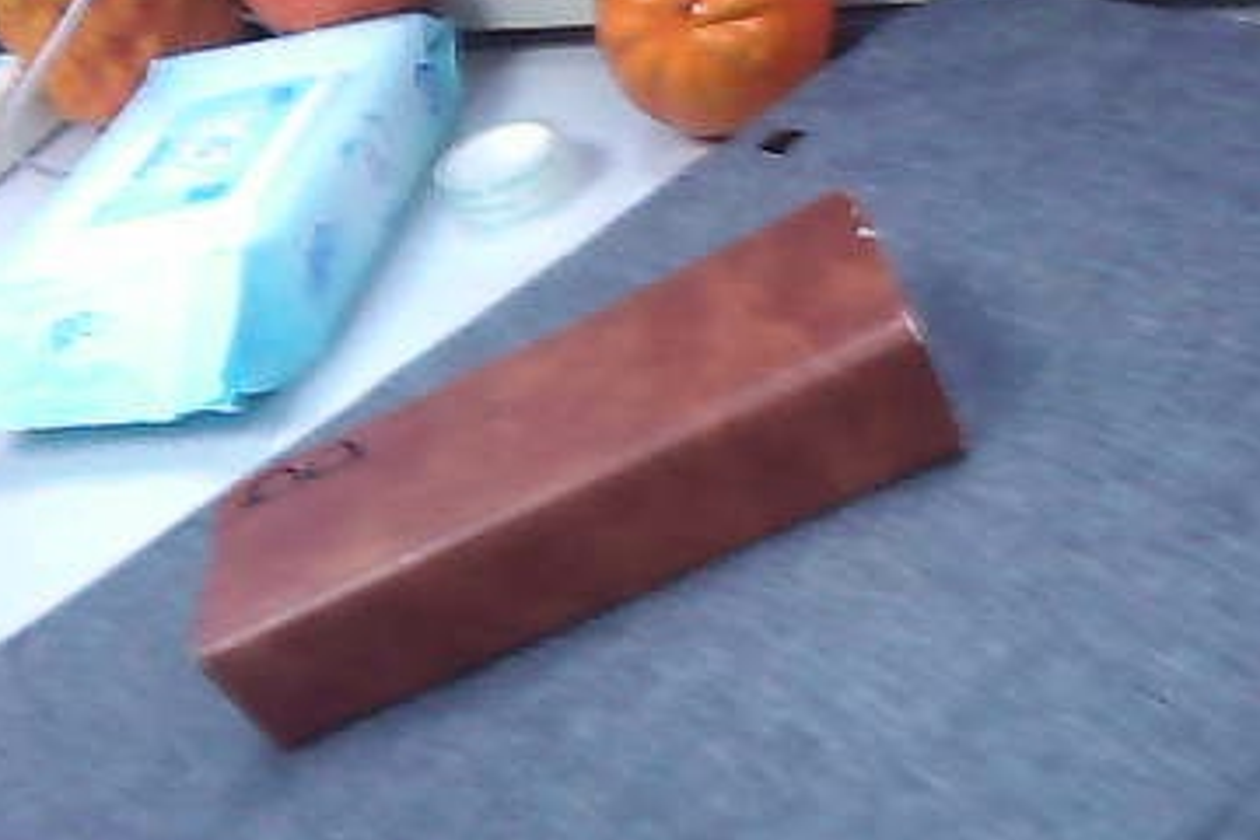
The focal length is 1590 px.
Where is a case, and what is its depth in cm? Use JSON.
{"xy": [582, 456], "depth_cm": 31.9}
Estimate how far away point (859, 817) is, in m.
0.273
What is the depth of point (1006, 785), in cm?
26.8
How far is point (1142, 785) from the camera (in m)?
0.260
